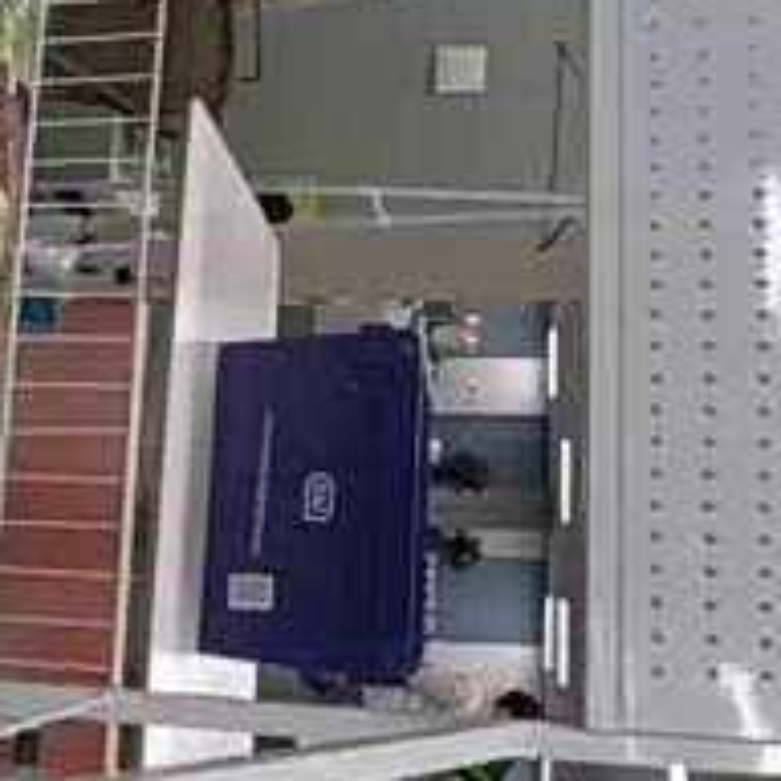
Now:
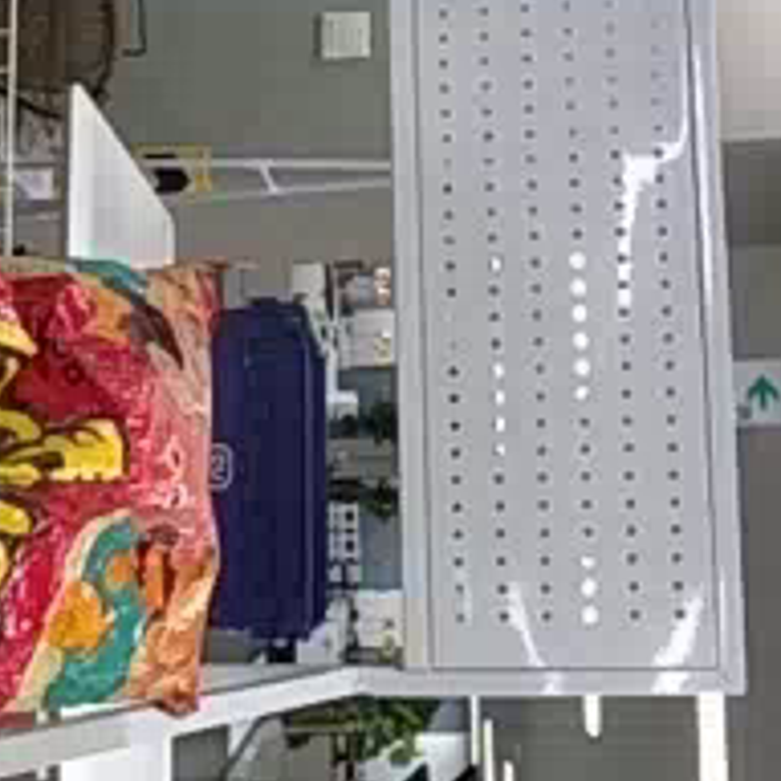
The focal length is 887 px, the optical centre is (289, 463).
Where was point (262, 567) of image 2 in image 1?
[361, 604]
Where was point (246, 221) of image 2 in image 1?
[350, 252]
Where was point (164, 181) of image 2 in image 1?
[270, 208]
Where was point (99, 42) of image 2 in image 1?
[215, 65]
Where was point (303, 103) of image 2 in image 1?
[414, 135]
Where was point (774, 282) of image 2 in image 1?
out of view
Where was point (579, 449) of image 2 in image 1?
out of view
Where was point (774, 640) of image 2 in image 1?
out of view
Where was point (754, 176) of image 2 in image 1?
out of view
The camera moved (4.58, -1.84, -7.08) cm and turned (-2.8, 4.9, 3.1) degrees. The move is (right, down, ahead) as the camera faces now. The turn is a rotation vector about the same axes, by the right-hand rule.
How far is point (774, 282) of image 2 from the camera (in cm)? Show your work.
In image 1: out of view, so can't triangulate
Depth by eye ≈ 297.6 cm
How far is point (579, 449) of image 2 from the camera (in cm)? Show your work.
In image 1: out of view, so can't triangulate
Depth by eye ≈ 51.1 cm
